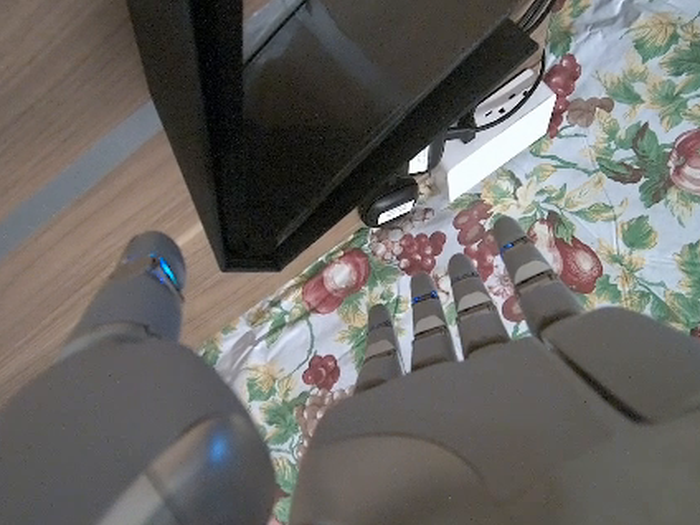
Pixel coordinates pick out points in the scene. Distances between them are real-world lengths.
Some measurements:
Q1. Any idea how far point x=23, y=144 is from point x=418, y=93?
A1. about 22.0 centimetres

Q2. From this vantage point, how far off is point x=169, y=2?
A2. about 10.8 centimetres

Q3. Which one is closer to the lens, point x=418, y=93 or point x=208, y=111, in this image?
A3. point x=208, y=111

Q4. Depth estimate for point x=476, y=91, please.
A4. about 18.0 centimetres

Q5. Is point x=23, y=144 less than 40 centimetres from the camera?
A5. yes

